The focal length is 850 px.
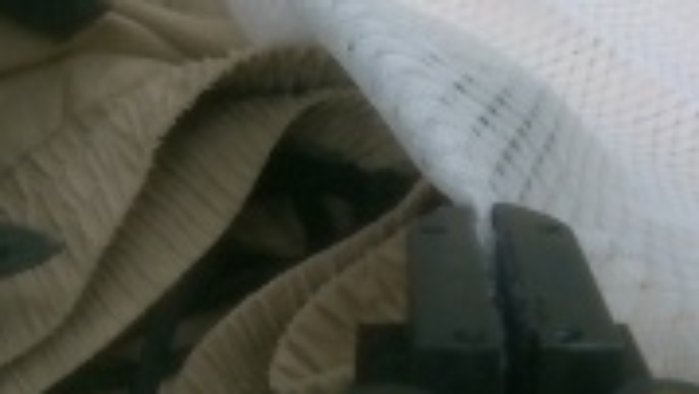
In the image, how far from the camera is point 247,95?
0.207 m

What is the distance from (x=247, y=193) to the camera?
20.2 centimetres

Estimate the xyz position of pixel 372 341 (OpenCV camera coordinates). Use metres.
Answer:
(0.003, 0.015, 0.088)

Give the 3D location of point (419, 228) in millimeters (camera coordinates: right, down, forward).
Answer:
(10, 4, 115)

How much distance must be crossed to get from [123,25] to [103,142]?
0.037m

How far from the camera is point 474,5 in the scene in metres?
0.300

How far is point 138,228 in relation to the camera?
200 millimetres

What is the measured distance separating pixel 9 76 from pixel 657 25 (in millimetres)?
212

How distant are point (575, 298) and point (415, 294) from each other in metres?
0.017

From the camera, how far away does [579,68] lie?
0.287 metres

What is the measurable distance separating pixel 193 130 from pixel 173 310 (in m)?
0.043

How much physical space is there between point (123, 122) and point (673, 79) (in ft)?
0.605

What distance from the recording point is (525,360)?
0.081 m

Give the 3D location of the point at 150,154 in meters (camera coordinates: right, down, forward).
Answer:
(-0.044, -0.010, 0.194)

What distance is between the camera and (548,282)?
8.9 centimetres

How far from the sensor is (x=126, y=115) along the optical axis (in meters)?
0.198

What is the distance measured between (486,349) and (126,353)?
143 millimetres

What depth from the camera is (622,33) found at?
29.4 cm
